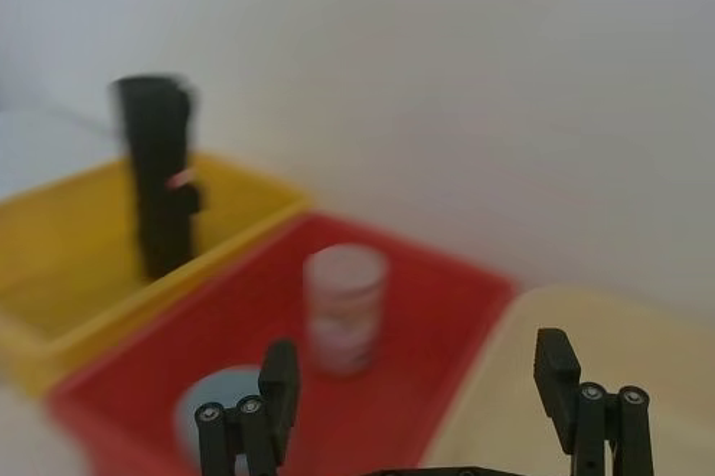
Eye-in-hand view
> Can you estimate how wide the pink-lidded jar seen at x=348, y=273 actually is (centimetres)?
about 4.9 cm
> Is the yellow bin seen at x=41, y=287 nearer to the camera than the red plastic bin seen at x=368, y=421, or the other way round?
the red plastic bin
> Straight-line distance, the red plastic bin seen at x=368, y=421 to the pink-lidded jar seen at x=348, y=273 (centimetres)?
about 9.7 cm
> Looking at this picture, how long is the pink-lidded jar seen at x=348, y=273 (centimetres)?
about 8.9 cm
